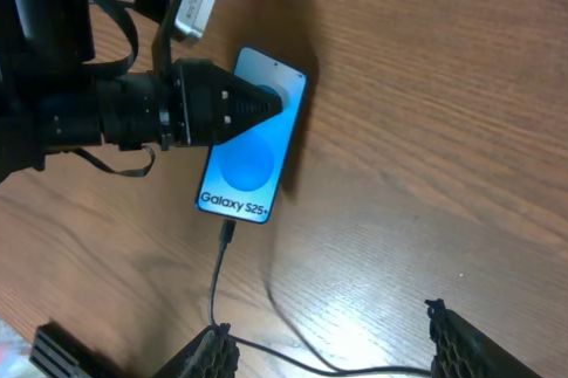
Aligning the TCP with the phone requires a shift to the left.
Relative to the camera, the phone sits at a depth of 14.2 inches.
